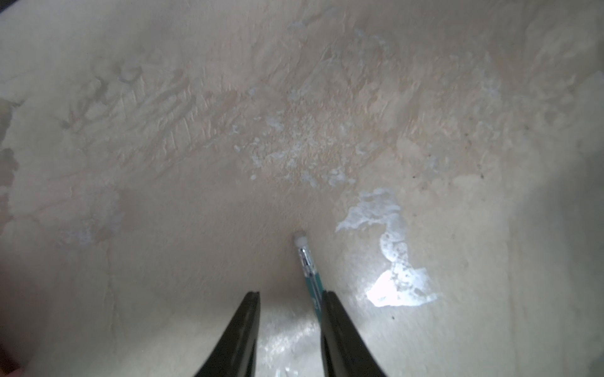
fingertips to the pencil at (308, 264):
1.7 centimetres.
